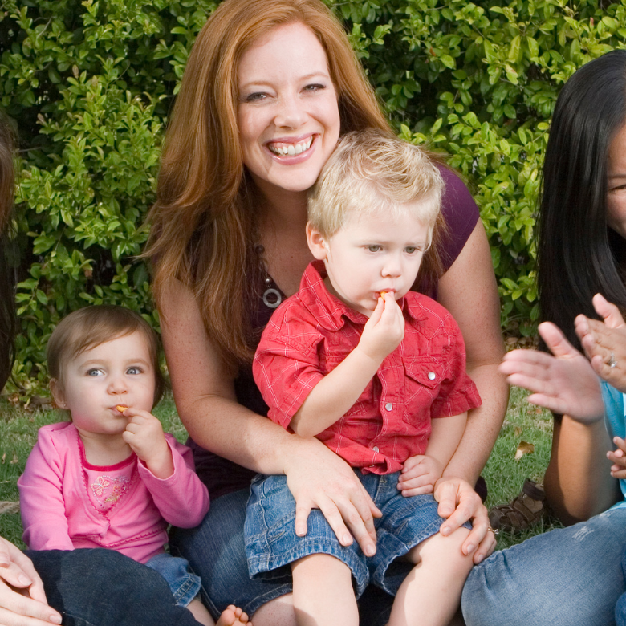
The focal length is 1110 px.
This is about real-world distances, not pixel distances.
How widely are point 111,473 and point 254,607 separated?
0.62 m

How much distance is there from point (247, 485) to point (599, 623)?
117 centimetres

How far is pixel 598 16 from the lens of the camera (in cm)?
598

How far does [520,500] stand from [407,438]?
1.02m

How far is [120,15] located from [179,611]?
3776 mm

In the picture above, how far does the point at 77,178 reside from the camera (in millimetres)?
5537

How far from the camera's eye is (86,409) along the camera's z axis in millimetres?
3240

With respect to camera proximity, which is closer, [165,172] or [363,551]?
[363,551]

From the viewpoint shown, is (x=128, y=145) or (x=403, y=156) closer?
(x=403, y=156)

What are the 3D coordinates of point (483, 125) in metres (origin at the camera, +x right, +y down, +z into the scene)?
(0.88, -0.96, 5.79)

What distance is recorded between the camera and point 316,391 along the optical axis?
290 cm

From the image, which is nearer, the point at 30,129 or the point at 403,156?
the point at 403,156

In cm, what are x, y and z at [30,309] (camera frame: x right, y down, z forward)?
(-149, -2, 582)

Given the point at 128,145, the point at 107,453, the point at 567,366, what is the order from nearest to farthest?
the point at 567,366 < the point at 107,453 < the point at 128,145

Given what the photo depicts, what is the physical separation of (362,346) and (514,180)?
10.7 feet

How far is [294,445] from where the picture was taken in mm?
3023

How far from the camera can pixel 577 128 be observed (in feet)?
10.2

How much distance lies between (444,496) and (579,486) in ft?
1.45

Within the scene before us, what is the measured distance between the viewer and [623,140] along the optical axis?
3.03 meters

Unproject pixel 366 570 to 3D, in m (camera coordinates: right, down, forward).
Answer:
(0.14, 0.68, 2.91)

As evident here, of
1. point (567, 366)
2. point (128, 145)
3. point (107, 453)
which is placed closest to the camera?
point (567, 366)

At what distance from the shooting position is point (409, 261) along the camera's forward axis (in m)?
2.96

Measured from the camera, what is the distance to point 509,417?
5354 millimetres
